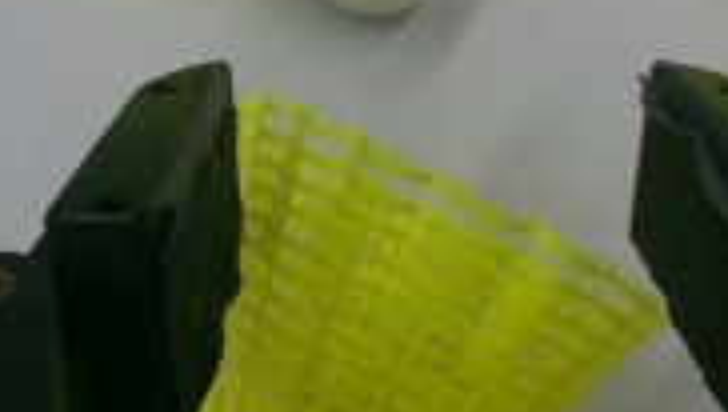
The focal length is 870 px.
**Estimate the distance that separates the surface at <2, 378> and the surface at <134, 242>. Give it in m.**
0.016

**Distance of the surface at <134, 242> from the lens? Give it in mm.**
75

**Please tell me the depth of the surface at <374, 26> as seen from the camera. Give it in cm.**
16.3

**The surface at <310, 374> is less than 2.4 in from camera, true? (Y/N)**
N

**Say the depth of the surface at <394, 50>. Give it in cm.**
16.1

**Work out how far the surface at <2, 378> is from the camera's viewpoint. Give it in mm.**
64

